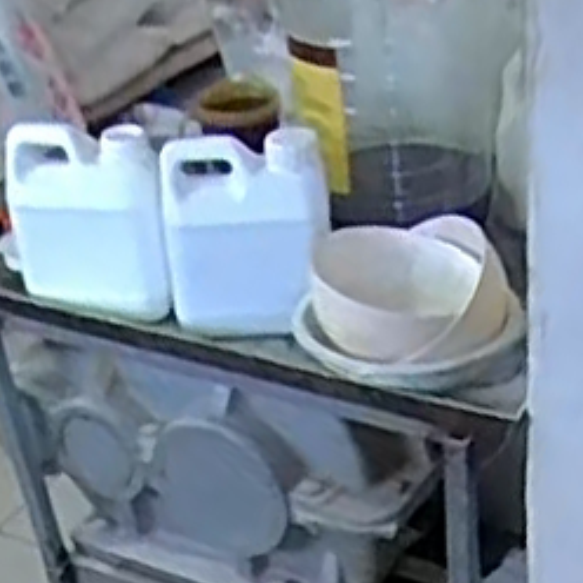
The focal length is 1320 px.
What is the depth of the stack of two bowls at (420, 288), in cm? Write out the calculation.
Opposite edges: (294, 316), (521, 315)
True size ≈ 18.8 cm
Apparent size = sqrt((521 - 294)^2 + (316 - 315)^2) = 227 px
Depth = focal length * true size / apparent size = 1320 * 18.8 / 227 = 109.3 cm
